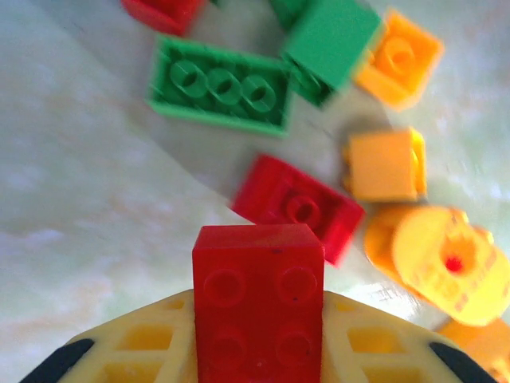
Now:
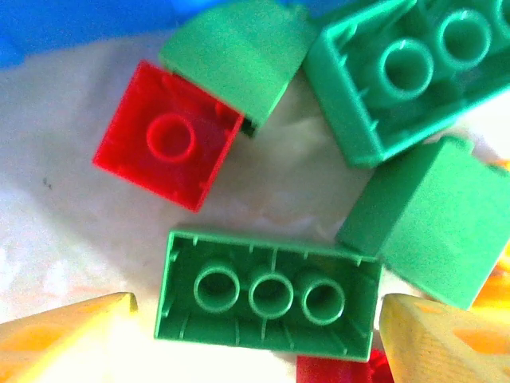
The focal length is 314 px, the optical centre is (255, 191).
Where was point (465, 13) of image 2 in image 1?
out of view
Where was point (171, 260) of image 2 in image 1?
[162, 60]
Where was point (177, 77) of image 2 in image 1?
out of view
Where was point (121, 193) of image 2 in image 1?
[131, 38]
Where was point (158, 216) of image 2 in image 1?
[155, 55]
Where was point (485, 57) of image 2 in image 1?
out of view
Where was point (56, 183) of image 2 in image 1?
[88, 29]
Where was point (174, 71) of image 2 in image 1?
out of view
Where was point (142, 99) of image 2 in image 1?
out of view
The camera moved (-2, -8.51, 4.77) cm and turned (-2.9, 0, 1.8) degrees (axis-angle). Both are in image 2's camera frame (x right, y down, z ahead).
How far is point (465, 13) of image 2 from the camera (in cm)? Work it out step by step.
Match in image 1: out of view, so can't triangulate
Depth ≈ 7.3 cm
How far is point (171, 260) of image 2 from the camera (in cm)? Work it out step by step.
Match in image 1: (162, 60)
Lens distortion: small
Without the rotation = (162, 60) rotated by (2.9, 0, -1.8) degrees = (155, 44)
Parallax in y = 44 - 260 = -216 px
Pixels from centre = 44 - 191 = -147 px
Depth = (focal length · move down - pixels from centre · move ahead) / parallax = (314 · (-8.51) - (-147) · 4.77) / (-216) = (-2672.14 - (-701.19)) / (-216) = -1970.95 / (-216) = 9.1 cm
